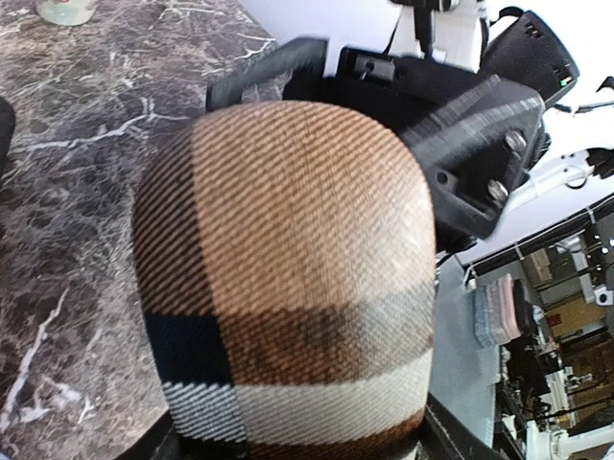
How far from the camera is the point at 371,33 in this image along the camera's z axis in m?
0.58

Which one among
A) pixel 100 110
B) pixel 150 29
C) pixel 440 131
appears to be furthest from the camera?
pixel 150 29

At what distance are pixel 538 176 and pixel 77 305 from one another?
53.0 centimetres

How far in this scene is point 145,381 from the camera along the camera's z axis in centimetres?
19.3

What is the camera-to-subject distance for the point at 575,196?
0.55 meters

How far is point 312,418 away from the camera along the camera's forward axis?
5.5cm

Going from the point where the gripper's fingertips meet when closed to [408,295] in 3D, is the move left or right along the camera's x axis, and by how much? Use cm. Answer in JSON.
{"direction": "right", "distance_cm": 1.8}

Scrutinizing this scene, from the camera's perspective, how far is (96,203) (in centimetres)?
22.0

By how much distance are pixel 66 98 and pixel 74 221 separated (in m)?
0.12

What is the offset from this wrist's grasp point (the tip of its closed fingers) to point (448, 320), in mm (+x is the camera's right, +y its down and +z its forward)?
(283, 117, 477)

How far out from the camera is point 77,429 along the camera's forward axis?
0.476 ft

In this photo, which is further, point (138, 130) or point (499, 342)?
point (499, 342)

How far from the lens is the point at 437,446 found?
0.207 ft

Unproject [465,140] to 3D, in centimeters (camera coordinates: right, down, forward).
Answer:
(4.8, -2.6, 8.4)

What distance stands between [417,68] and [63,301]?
24.6cm

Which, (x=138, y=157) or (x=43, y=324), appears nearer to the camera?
(x=43, y=324)

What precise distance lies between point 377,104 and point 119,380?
0.751 feet

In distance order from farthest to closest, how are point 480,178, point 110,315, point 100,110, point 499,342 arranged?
point 499,342 > point 100,110 > point 110,315 > point 480,178

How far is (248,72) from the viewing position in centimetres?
13.4

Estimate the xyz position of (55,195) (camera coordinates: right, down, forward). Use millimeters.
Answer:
(-181, -27, 197)

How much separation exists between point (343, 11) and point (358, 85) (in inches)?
22.07

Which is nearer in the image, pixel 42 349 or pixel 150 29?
pixel 42 349

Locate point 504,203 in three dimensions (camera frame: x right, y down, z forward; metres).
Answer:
(0.081, -0.011, 0.112)

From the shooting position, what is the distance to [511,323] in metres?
0.59

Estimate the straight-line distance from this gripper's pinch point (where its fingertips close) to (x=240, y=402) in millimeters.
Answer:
45

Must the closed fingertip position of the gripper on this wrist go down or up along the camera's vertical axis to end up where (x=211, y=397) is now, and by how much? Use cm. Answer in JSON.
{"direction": "up", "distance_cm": 2.2}

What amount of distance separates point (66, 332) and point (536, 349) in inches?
155.75
